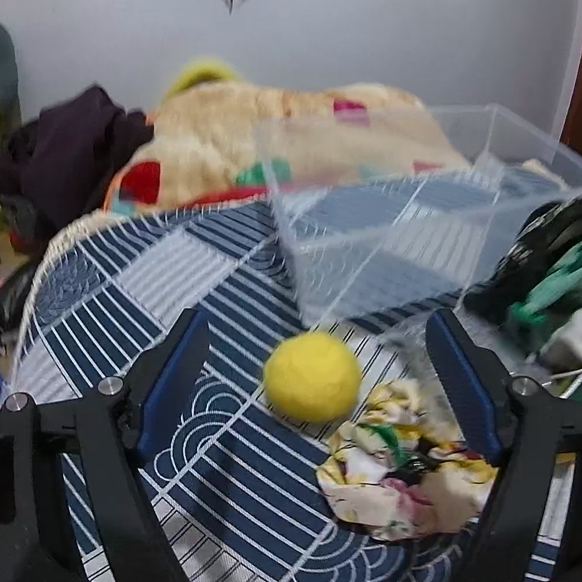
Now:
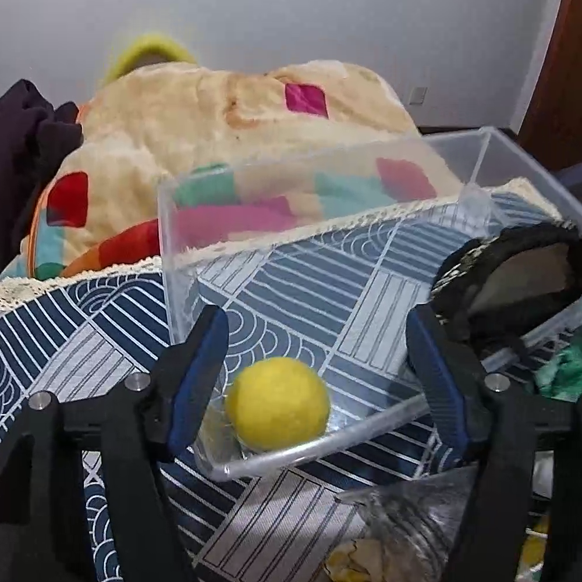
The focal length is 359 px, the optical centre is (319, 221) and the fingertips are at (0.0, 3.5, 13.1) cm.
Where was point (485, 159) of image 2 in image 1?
[494, 132]
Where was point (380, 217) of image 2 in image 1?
[412, 177]
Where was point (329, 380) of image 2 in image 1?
[374, 263]
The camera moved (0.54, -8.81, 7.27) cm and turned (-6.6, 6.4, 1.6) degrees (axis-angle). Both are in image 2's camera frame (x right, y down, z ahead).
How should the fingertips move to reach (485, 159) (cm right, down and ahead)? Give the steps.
Match in image 1: (494, 132)
Lens distortion: too large to triangulate
Estimated depth: about 27.3 cm
Right of the camera: about 13.8 cm
Down from the camera: about -5.1 cm
From the fingertips = (right, down, depth) - fingertips = (13.8, -5.1, 27.3) - (0.0, 3.5, 13.1) = (13.8, -8.6, 14.2) cm
Is that point where the fingertips would close? no
